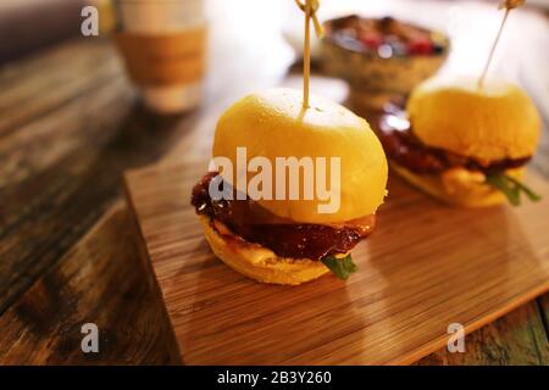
the depth at the bottom bun located at (458, 185)?
I'd say 0.361 meters.
I want to know how far the top bun located at (306, 139) is from the camera.
0.284 meters.
depth of the meat patty located at (279, 228)
I'd estimate 0.291 meters.
Depth of the slider burger located at (284, 174) from the viewer?
Roughly 0.282 meters.
